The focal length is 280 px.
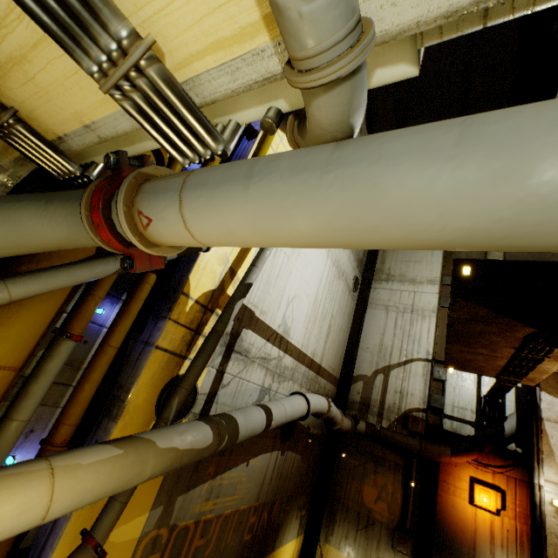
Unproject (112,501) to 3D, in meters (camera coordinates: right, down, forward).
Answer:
(-2.14, 2.86, 3.58)

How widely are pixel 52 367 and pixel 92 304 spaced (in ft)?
2.65

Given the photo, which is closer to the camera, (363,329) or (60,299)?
(60,299)

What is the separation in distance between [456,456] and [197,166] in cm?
1112

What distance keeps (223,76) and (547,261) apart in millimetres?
3860

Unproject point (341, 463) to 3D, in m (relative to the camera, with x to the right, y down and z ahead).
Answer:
(2.38, 7.04, 10.66)

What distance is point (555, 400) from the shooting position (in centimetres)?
711

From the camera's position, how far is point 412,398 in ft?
35.0

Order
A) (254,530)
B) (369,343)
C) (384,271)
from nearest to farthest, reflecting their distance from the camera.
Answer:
(254,530) < (369,343) < (384,271)

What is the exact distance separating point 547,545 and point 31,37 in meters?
11.1

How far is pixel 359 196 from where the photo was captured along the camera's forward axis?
1.07 meters

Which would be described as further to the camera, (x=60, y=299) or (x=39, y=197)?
(x=60, y=299)

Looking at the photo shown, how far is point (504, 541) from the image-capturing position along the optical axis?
316 inches

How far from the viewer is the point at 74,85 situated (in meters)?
1.68

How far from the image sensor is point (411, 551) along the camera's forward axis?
28.2 ft

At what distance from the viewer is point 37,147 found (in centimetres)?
222

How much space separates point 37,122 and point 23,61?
59 centimetres

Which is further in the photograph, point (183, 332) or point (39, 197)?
point (183, 332)

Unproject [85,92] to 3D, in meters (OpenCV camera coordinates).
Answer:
(-1.18, -1.14, 1.71)

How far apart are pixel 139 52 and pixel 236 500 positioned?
798cm

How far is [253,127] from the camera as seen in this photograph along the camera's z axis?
19.6 feet

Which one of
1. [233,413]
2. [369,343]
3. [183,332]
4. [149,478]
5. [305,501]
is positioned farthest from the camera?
[369,343]

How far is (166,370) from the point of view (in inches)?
178
